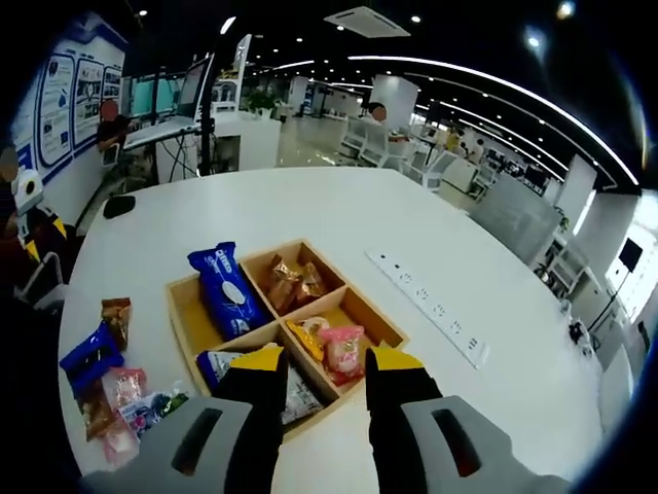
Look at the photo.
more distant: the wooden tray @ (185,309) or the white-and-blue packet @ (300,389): wooden tray
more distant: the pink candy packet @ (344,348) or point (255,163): point (255,163)
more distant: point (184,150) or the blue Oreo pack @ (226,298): point (184,150)
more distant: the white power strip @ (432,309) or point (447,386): white power strip @ (432,309)
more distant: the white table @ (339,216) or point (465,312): white table @ (339,216)
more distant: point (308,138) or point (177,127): point (308,138)
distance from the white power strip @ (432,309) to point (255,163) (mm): 1980
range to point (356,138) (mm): 2865
